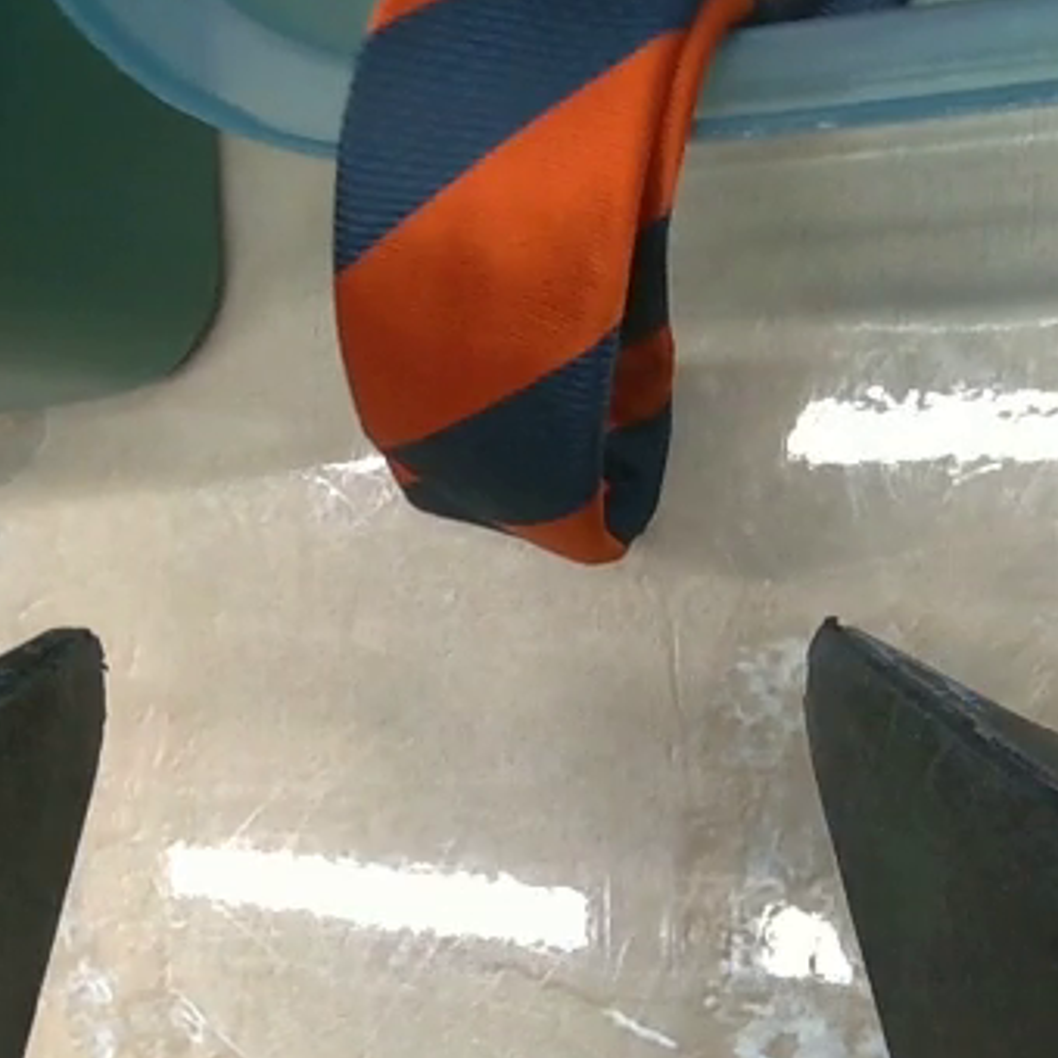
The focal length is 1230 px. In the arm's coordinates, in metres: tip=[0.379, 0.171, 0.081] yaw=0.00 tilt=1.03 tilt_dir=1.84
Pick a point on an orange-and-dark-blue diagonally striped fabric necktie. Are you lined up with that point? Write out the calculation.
Orange-and-dark-blue diagonally striped fabric necktie: at (536, 54)
Going straight down, the gripper lands at: (608, 646)
Gap right in the picture ≈ 0.019 m (as if seen from straight overhead; perspective puts the point's pixel left of the landing spot)
Gap up in the picture ≈ 0.064 m
Picture right, in the arm's axes = (cos(yaw), sin(yaw)) = (cos(0.00), sin(0.00)) = (1.000, 0.000)
Picture up, in the arm's axes = (-sin(yaw), cos(yaw)) = (0.000, 1.000)
Move = gap right · picture right + gap up · picture up = 0.019 · (1.000, 0.000) + 0.064 · (0.000, 1.000) = (0.019, 0.064) m
New position = tip + move = (0.379, 0.171) + (0.019, 0.064) = (0.398, 0.235) m
Distance to move = √(0.019² + 0.064²) = 0.067 m
Lined up (within 0.02 m)? 0.067 ≥ 0.02, so no
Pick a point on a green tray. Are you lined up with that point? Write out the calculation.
Green tray: at (51, 278)
Going straight down, the gripper lands at: (608, 646)
Gap right in the picture ≈ -0.071 m
Gap up in the picture ≈ 0.057 m
Picture right, in the arm's axes = (cos(yaw), sin(yaw)) = (cos(0.00), sin(0.00)) = (1.000, 0.000)
Picture up, in the arm's axes = (-sin(yaw), cos(yaw)) = (0.000, 1.000)
Move = gap right · picture right + gap up · picture up = -0.071 · (1.000, 0.000) + 0.057 · (0.000, 1.000) = (-0.071, 0.057) m
New position = tip + move = (0.379, 0.171) + (-0.071, 0.057) = (0.308, 0.228) m
Distance to move = √((-0.071)² + 0.057²) = 0.091 m
Lined up (within 0.02 m)? 0.091 ≥ 0.02, so no
